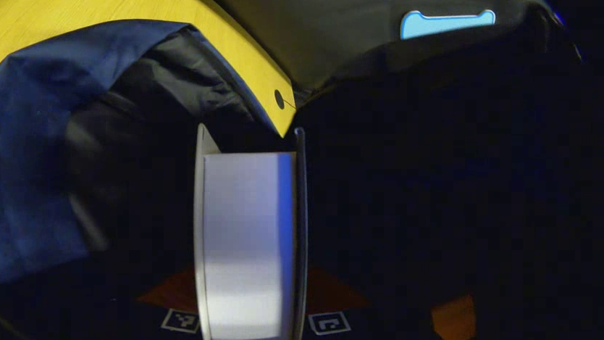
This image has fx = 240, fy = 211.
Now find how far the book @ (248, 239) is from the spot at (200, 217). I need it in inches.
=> 0.7 in
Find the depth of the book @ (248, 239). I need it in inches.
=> 2.9 in
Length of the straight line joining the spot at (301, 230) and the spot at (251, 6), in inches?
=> 16.3 in
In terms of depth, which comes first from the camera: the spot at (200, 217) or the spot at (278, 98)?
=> The spot at (200, 217)
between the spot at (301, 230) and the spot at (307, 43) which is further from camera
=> The spot at (307, 43)
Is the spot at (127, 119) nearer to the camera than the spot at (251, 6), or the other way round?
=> The spot at (127, 119)
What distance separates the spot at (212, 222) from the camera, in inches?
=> 2.8 in
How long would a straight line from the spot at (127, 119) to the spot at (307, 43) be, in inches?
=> 17.0 in
